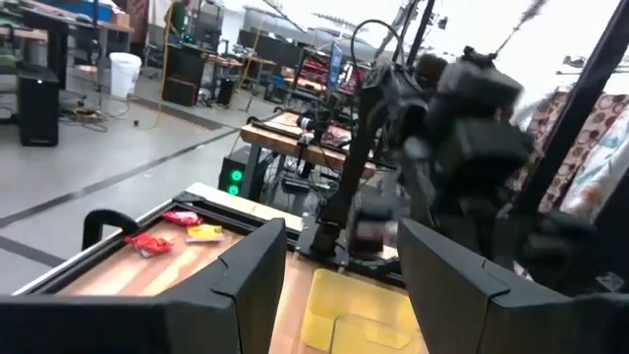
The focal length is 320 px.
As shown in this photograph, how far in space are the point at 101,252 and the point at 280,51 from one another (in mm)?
5103

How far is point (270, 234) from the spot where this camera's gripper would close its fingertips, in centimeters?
3.1

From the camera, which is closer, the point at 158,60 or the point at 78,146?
the point at 78,146

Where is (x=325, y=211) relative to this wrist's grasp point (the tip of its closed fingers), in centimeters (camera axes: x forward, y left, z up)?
(59.8, -1.0, -5.2)

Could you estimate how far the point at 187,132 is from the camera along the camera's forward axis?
4.373 metres

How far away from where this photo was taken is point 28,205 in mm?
2039

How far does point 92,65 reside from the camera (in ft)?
14.911

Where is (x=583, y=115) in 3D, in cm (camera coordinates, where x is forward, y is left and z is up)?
(55.9, -47.4, 11.4)

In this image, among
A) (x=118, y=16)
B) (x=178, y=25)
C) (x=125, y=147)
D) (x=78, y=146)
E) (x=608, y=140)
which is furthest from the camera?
(x=178, y=25)

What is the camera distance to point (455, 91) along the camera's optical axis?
0.268m

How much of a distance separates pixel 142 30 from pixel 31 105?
2736 millimetres

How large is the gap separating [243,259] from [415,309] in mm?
53

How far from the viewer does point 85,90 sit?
179.14 inches

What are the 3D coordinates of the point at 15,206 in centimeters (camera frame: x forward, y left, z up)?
(199.4, 190.6, -16.6)

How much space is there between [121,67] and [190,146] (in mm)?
1836

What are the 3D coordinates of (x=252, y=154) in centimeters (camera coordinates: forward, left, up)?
(187.9, 38.0, 14.6)

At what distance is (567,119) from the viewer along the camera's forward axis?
0.569 m

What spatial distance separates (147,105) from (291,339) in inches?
215.92

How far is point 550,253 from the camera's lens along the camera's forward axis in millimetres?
248

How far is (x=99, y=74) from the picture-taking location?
14.898ft

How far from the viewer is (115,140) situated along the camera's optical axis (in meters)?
3.423

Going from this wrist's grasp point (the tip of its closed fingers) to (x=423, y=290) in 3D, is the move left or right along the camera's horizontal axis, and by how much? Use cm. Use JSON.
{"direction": "right", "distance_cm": 1.9}

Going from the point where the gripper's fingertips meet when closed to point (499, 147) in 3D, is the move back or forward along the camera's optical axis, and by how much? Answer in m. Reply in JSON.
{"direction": "forward", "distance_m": 0.116}

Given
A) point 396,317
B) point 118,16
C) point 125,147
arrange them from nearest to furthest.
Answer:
point 396,317 < point 125,147 < point 118,16

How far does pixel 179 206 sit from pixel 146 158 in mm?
2840

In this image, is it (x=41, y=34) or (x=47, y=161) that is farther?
(x=41, y=34)

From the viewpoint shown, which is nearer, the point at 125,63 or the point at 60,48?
the point at 60,48
